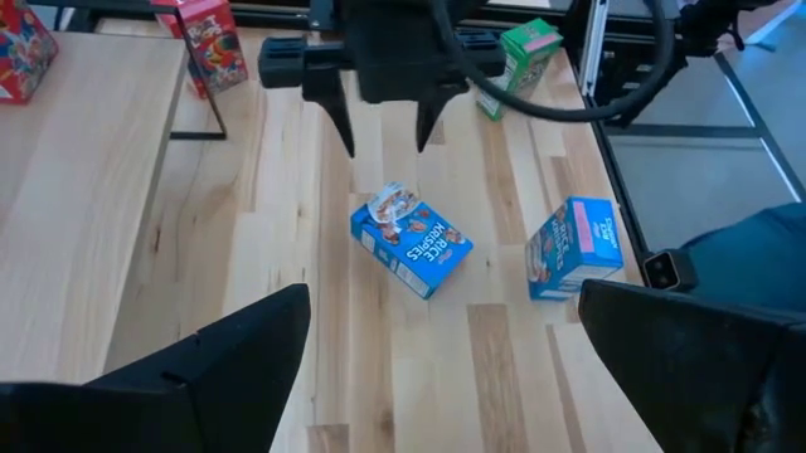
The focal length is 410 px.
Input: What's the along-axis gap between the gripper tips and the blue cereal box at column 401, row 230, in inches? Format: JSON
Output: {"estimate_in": 12.9}
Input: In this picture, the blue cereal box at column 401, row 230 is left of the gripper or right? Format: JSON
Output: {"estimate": "left"}
